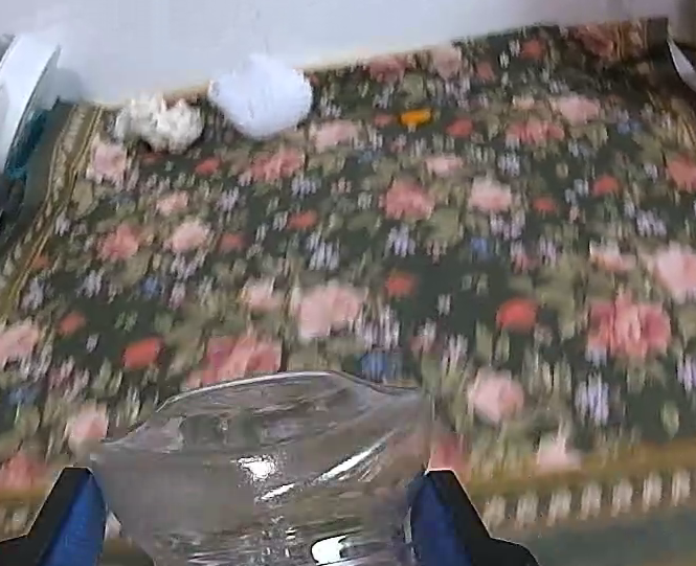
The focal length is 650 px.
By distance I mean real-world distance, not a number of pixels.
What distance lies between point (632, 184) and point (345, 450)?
1.487ft

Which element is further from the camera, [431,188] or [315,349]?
[431,188]

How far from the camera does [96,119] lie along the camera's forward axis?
651 millimetres

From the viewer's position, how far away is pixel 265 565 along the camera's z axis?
0.105m

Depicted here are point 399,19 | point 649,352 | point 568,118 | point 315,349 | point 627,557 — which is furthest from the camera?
point 399,19

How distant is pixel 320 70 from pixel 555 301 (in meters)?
0.399

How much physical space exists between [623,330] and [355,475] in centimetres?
31.0

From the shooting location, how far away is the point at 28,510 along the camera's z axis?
0.330 m

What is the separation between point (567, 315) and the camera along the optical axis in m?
0.391

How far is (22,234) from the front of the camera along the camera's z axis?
0.526 metres

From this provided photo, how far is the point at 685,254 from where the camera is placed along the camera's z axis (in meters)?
0.416

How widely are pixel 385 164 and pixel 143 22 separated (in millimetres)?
323

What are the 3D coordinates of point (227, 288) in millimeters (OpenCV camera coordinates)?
(-88, 4, 466)

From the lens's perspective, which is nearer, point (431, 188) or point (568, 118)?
point (431, 188)

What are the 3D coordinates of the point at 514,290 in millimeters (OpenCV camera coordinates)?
(110, 4, 417)

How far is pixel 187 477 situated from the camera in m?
0.109

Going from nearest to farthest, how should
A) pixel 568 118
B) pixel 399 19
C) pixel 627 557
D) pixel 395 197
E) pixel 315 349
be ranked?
pixel 627 557
pixel 315 349
pixel 395 197
pixel 568 118
pixel 399 19

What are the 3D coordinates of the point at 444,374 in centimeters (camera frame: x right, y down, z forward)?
(5.7, 5.2, 37.1)

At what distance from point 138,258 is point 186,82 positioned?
0.273 metres

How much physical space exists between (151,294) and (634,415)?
0.348 meters

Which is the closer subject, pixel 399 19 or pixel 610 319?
pixel 610 319

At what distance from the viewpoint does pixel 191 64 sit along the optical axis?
679 millimetres

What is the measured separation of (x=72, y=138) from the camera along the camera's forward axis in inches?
23.96
